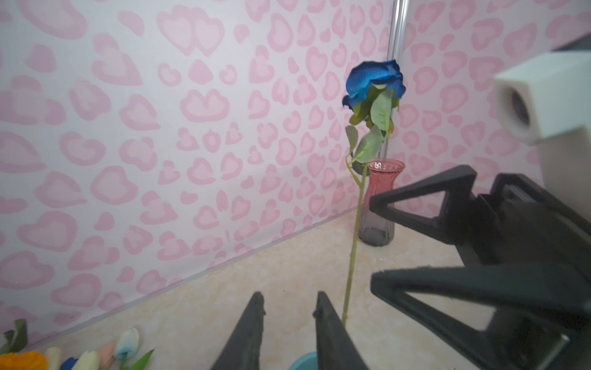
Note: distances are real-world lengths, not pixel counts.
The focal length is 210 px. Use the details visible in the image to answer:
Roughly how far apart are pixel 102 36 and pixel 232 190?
34.9 cm

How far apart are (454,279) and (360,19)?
27.56 inches

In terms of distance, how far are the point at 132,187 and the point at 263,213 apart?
12.40 inches

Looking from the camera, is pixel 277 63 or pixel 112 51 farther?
pixel 277 63

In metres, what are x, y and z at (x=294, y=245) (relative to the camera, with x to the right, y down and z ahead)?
(0.021, 0.166, 0.601)

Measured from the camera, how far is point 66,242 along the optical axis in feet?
1.263

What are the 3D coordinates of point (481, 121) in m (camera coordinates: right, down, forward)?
(0.514, -0.155, 0.545)

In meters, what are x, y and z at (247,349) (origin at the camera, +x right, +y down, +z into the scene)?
(-0.012, 0.047, 0.063)

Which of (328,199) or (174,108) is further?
(328,199)

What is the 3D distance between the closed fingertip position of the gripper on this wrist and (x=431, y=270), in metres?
0.078

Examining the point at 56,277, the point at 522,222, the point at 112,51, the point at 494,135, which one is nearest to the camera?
the point at 522,222

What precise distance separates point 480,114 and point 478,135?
5.1 centimetres

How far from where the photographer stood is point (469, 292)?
9.5 centimetres

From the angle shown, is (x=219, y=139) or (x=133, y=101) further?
(x=219, y=139)

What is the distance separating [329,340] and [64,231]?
529 millimetres

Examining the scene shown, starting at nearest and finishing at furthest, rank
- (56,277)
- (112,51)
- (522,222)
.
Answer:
(522,222) < (112,51) < (56,277)

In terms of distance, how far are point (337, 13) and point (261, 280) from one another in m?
0.669

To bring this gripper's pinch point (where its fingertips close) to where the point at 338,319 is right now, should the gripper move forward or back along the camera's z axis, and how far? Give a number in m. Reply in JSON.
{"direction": "back", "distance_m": 0.020}

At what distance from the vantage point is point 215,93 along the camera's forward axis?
452 millimetres

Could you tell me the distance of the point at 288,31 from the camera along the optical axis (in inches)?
19.55

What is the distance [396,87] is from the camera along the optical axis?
16.4cm

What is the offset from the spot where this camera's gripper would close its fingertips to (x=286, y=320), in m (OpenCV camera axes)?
(-0.002, 0.198, 0.311)

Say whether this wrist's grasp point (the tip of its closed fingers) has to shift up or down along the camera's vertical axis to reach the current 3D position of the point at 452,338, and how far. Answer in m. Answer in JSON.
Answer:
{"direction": "down", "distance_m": 0.026}

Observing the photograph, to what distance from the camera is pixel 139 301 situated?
475 millimetres

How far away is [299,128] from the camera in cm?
58.7

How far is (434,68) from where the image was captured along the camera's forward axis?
1.983ft

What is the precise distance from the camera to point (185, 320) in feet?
1.351
